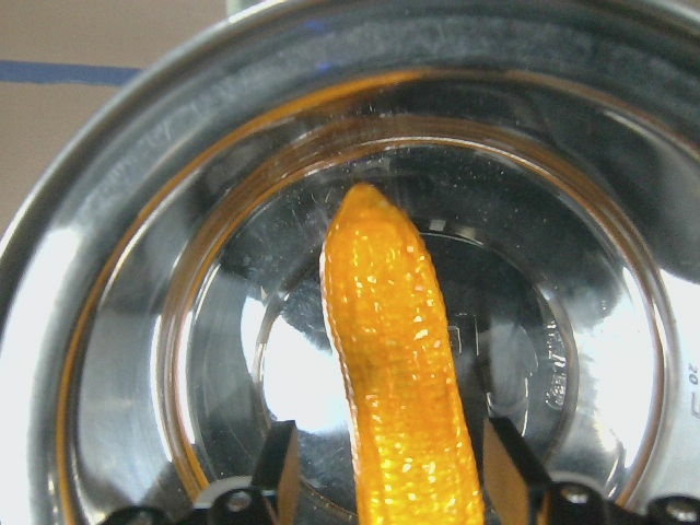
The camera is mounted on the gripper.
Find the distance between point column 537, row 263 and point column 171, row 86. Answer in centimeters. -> 15.2 centimeters
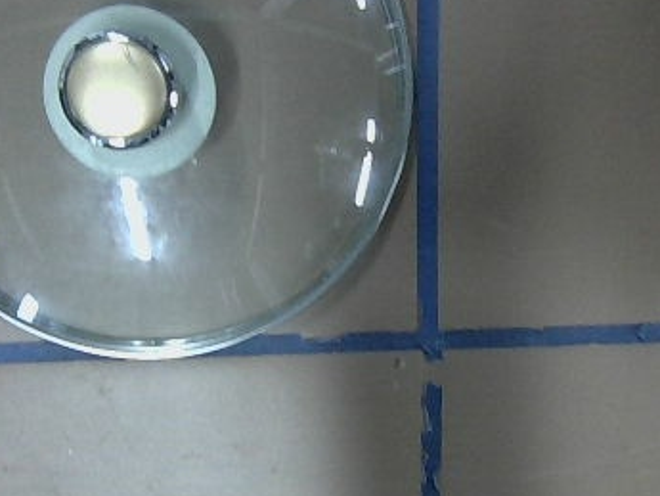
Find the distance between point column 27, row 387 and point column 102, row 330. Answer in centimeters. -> 4.6 centimeters
